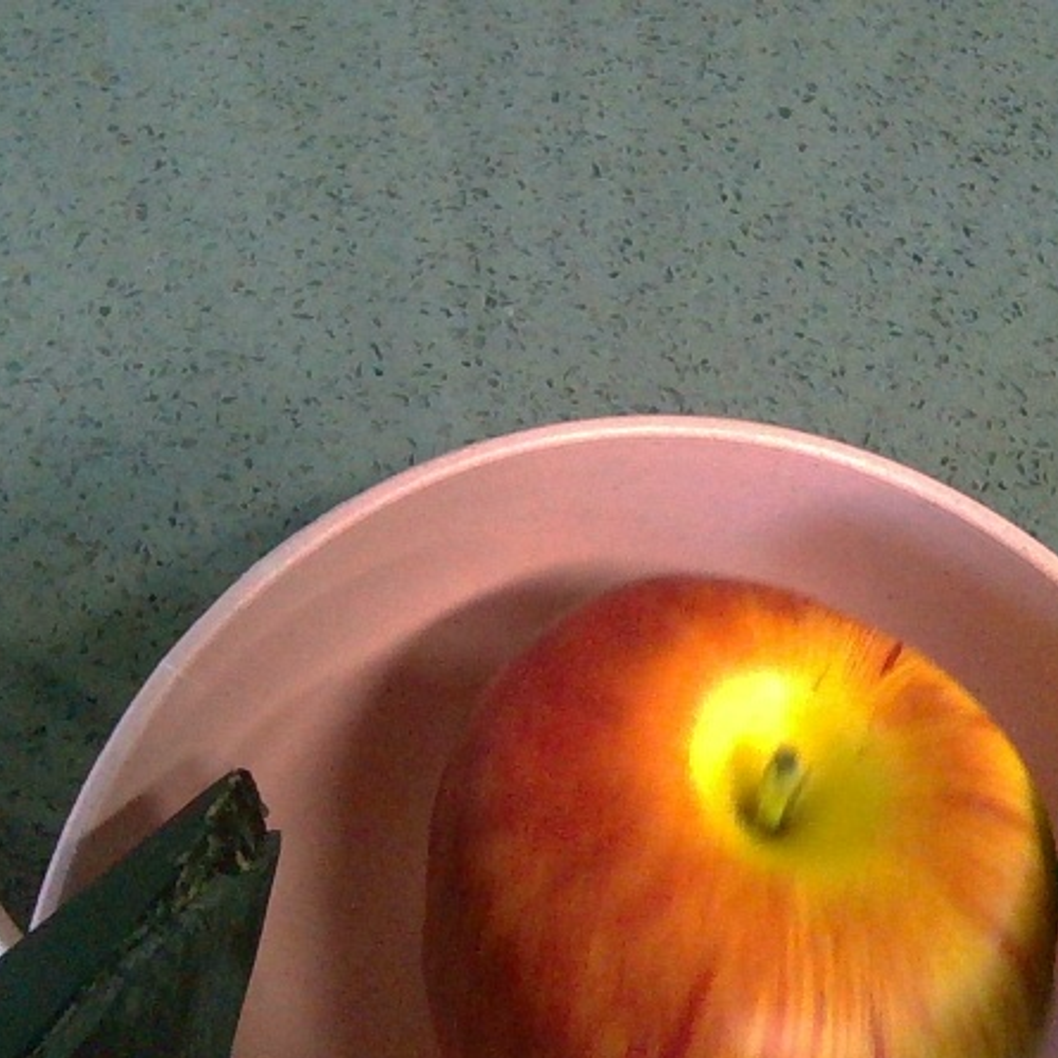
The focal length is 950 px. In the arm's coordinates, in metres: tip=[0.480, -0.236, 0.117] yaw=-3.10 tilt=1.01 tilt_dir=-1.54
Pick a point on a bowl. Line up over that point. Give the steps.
Bowl: pixel (374, 619)
Going straight down, the gripper lands at: (643, 783)
Error right in the image: about -0.034 m
Error up in the image: about 0.026 m
Image right, in the arm's axes = (cos(yaw), sin(yaw)) = (cos(-3.10), sin(-3.10)) = (-0.999, -0.042)
Image up, in the arm's axes = (-sin(yaw), cos(yaw)) = (0.042, -0.999)
Move = error right * image right + error up * image up = -0.034 * (-0.999, -0.042) + 0.026 * (0.042, -0.999) = (0.035, -0.025) m
Goal = tip + move = (0.480, -0.236) + (0.035, -0.025) = (0.515, -0.261) m
Length of the move = sqrt(0.035^2 + (-0.025)^2) = 0.043 m
Already lined up (within 0.02 m)? 0.043 >= 0.02, so no
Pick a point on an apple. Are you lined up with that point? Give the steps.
Apple: pixel (740, 868)
Going straight down, the gripper lands at: (643, 783)
Error right in the image: about 0.007 m
Error up in the image: about -0.011 m
Image right, in the arm's axes = (cos(yaw), sin(yaw)) = (cos(-3.10), sin(-3.10)) = (-0.999, -0.042)
Image up, in the arm's axes = (-sin(yaw), cos(yaw)) = (0.042, -0.999)
Move = error right * image right + error up * image up = 0.007 * (-0.999, -0.042) + (-0.011) * (0.042, -0.999) = (-0.007, 0.011) m
Goal = tip + move = (0.480, -0.236) + (-0.007, 0.011) = (0.473, -0.225) m
Length of the move = sqrt((-0.007)^2 + 0.011^2) = 0.013 m
Lined up (within 0.02 m)? 0.013 < 0.02, so yes
